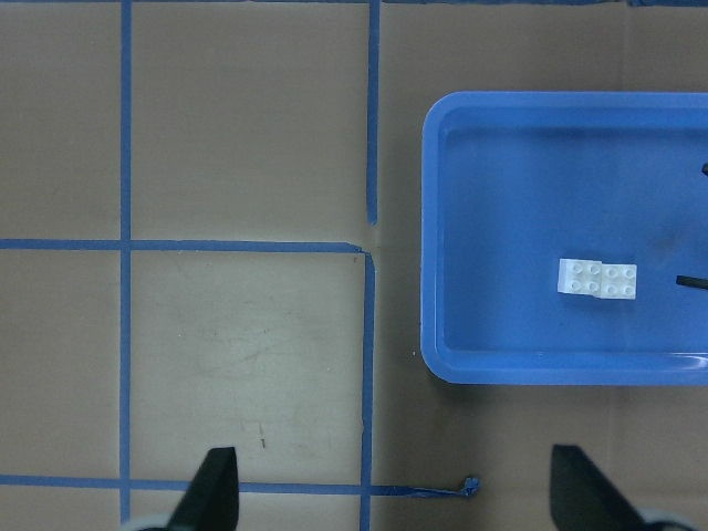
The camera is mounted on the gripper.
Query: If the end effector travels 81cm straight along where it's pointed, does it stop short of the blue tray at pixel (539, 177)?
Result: Nope
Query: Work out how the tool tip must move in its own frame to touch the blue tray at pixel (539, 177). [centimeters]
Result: Right 16cm / up 11cm / forward 35cm
